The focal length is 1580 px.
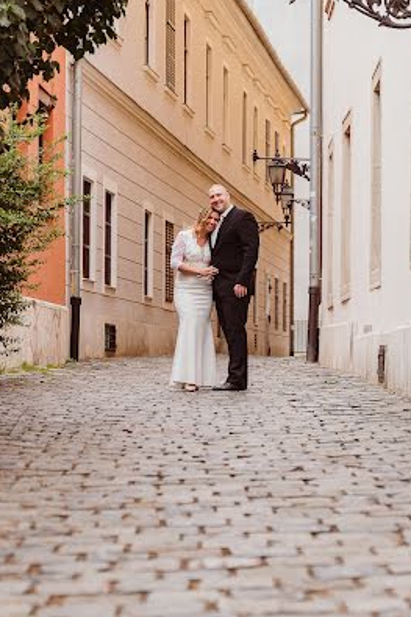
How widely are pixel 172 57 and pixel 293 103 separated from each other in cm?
1824

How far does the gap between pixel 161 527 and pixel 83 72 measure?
1738 cm

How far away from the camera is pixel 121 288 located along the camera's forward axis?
25.2 m

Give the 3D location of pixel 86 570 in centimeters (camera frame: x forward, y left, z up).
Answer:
(475, 36, -79)

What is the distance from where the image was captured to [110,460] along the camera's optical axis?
7.70 meters

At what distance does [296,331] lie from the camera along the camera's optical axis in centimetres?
4990

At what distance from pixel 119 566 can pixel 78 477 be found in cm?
217

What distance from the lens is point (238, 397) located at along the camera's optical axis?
1275cm

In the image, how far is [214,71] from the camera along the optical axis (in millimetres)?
34544

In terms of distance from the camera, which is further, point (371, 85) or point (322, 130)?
point (322, 130)

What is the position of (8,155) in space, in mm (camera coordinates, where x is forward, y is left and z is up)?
(13625, 1700, 1322)

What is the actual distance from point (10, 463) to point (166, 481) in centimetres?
97

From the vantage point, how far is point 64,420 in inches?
392

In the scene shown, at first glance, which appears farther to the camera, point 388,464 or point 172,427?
point 172,427

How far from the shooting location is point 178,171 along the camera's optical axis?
100 ft

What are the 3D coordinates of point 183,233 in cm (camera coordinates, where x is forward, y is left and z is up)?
(1376, 19, 65)

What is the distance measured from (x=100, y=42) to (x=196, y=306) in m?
4.75

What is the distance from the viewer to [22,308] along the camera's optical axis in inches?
564

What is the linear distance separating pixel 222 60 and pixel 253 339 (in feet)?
26.7

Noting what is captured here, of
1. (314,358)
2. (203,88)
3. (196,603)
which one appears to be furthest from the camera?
(203,88)

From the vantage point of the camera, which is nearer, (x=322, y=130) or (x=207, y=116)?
(x=322, y=130)

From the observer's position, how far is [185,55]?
1224 inches

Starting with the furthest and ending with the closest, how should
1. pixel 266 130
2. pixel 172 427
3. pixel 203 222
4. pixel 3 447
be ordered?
pixel 266 130
pixel 203 222
pixel 172 427
pixel 3 447
